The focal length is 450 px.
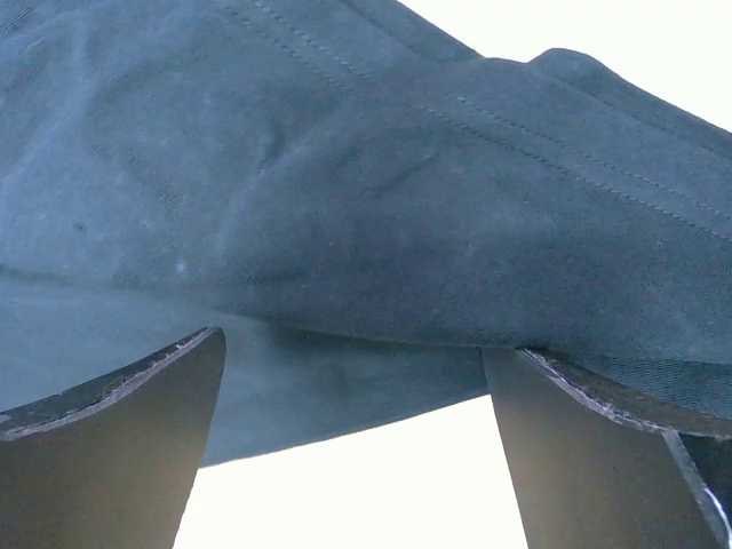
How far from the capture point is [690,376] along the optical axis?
0.383 feet

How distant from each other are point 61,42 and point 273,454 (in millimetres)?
173

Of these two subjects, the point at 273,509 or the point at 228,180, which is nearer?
the point at 228,180

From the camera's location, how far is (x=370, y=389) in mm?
156

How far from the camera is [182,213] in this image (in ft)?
0.478

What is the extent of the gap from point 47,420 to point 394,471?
0.451 ft

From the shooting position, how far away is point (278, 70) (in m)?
0.136

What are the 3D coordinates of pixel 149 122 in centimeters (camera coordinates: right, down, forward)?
(-7.2, -5.1, 14.7)

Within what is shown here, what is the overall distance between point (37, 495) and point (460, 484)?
149 millimetres

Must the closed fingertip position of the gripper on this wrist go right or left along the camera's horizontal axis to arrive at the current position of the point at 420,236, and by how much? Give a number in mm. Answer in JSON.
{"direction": "right", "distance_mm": 20}

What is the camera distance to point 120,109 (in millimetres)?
148

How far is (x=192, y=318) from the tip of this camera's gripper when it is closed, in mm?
55

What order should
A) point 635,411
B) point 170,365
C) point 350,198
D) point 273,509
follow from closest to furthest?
point 635,411 → point 170,365 → point 350,198 → point 273,509

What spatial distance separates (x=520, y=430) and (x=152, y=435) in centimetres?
8.8

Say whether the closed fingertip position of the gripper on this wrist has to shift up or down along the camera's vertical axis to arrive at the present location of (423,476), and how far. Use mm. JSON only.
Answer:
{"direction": "down", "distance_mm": 61}

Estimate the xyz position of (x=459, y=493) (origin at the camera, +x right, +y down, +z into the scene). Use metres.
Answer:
(0.036, 0.086, 0.180)

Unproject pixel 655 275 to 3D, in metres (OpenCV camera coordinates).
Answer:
(0.075, -0.001, 0.117)

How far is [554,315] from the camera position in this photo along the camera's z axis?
0.122m

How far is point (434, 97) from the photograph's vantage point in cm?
12.8

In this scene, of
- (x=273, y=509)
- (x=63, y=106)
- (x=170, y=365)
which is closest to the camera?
(x=170, y=365)

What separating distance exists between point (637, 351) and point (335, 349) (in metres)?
0.088

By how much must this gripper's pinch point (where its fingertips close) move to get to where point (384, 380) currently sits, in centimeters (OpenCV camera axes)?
(1.1, 1.5, 0.4)

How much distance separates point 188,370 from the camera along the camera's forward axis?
11.8 cm

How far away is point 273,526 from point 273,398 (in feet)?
0.280

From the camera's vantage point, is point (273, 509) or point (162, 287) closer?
point (162, 287)

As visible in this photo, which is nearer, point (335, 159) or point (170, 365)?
point (170, 365)

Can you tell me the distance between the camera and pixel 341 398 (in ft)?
0.527
